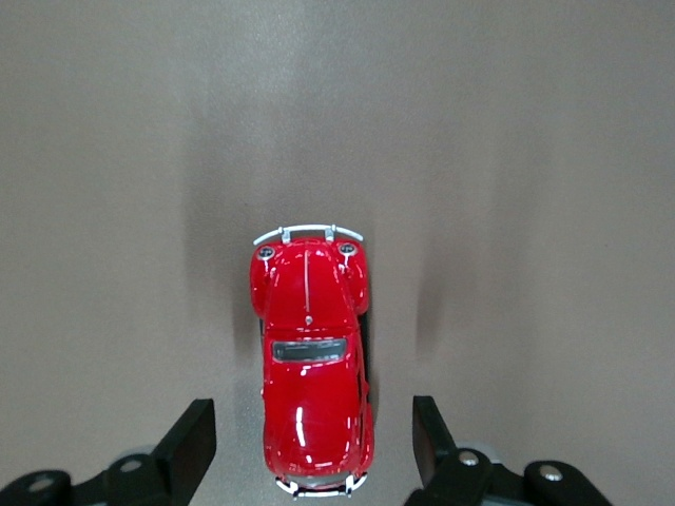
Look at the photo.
How much deeper does point 319,235 sit in the image than point 180,420?
Answer: Around 3 cm
Looking at this photo, what's the depth of point 294,270?
Answer: Around 14 cm
is the toy at 311,369 behind point 72,270 depth-wise
Answer: No
How far away from the viewer does point 66,356 sit?
Answer: Around 17 cm
I want to know how far point 180,420 is from the toy at 311,369.
Answer: Around 5 cm
